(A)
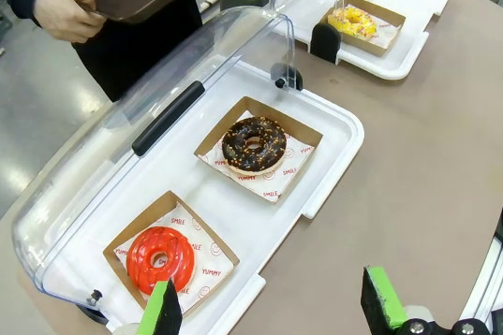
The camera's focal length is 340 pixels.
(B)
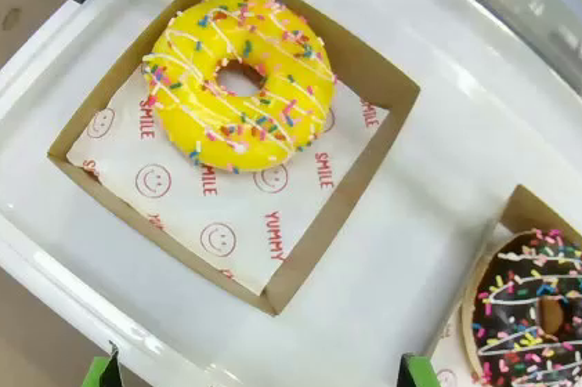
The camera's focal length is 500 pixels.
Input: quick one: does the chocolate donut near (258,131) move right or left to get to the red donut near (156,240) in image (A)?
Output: left
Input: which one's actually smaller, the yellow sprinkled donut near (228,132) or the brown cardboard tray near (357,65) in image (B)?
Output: yellow sprinkled donut
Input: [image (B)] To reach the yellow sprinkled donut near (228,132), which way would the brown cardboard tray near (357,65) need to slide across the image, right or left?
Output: left
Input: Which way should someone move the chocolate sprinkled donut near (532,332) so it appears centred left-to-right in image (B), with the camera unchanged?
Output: left
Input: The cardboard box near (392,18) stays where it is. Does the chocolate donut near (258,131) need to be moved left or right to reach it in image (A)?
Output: right
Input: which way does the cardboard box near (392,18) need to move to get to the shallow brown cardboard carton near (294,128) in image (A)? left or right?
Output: left
